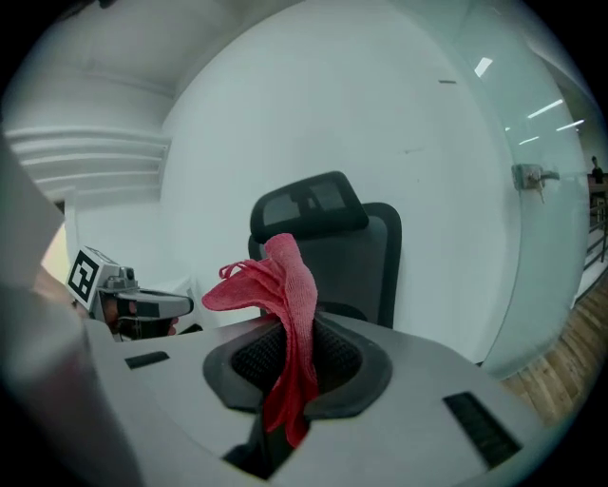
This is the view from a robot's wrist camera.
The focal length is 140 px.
- Does point (182,185) lie farther from the camera than point (414,274)?
= yes
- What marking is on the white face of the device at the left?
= It has a blocky black-and-white square marker, like a simple QR code.
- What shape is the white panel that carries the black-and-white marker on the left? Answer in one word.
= Square
- Camera distance of the red cloth at (283,319) in millimeters? Number only.
= 88
- How far into the scene is point (315,204), counting from the camera in millimeters? Number only.
= 402
- Looking at this photo, would you say the spot at (356,252) is nearer to the camera than point (336,331)?
= no
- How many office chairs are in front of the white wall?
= There is one office chair in front of the white wall.
